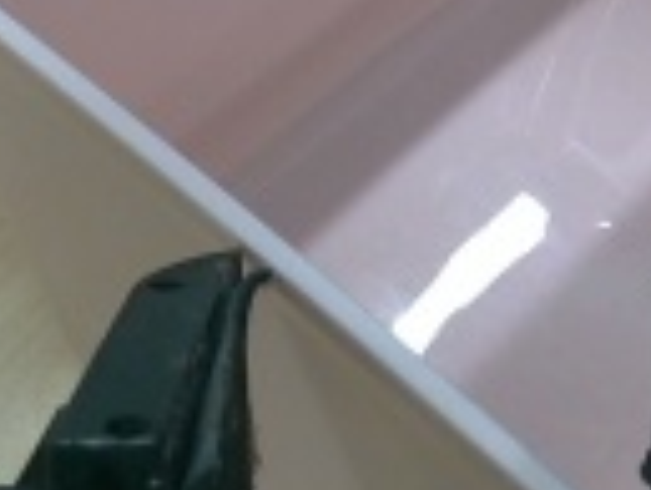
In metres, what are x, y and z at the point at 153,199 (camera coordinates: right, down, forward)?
(-0.018, -0.005, 0.117)

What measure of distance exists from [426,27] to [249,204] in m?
0.07

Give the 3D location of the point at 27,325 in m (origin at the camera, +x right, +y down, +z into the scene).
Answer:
(-0.064, 0.018, 0.240)

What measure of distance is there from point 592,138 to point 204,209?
0.18m

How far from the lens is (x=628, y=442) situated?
0.738ft

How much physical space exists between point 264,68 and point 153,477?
0.617 ft

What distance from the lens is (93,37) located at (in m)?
0.21

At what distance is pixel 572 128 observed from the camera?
0.27m

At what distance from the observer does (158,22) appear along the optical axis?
8.69 inches

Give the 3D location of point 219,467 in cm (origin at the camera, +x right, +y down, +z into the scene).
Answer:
(-0.8, 1.7, 8.3)

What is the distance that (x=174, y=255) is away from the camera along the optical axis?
0.418ft

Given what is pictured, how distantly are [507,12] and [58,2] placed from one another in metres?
0.13

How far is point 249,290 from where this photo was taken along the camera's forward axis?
0.321 ft

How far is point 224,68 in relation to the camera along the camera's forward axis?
9.54 inches

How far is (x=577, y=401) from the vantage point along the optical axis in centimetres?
22.9

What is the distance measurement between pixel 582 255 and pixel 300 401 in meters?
0.14

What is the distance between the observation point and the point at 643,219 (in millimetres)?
255
